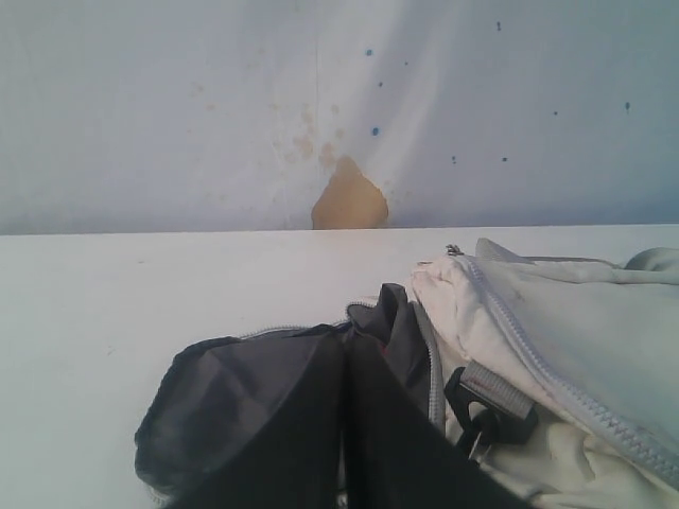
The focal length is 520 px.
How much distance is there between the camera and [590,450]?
279mm

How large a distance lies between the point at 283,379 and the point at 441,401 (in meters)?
0.156

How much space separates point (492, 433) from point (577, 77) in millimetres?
561

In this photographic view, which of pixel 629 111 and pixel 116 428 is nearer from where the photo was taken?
pixel 116 428

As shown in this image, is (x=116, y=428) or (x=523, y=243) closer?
(x=116, y=428)

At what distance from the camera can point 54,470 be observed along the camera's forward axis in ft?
1.218

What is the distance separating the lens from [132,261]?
679mm

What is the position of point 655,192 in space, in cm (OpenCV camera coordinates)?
(47.1, -5.7, 78.3)

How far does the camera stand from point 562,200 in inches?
31.03

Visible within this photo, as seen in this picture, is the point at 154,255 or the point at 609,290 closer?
the point at 609,290

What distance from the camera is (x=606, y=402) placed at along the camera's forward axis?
280 mm

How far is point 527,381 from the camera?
10.76 inches

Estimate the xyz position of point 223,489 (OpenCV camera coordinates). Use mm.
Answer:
(-13, 30, 60)

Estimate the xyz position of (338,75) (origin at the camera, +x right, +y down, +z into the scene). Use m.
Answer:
(0.002, -0.207, 0.698)

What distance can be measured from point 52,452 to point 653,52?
0.794 metres

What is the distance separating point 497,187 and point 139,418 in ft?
1.881

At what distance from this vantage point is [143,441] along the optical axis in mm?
384

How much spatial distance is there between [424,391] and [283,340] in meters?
0.187

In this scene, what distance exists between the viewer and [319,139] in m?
0.739

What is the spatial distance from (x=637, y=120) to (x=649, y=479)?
2.003ft

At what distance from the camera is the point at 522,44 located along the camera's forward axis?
68.1 centimetres
